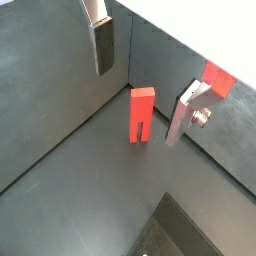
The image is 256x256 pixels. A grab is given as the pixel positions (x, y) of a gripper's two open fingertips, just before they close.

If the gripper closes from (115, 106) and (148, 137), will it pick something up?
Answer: No

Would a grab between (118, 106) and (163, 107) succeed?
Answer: Yes

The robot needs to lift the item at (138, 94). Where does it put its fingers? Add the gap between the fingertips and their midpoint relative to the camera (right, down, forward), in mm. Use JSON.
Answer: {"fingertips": [[123, 122], [156, 96]], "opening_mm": 78, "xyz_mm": [29, -27, 283]}

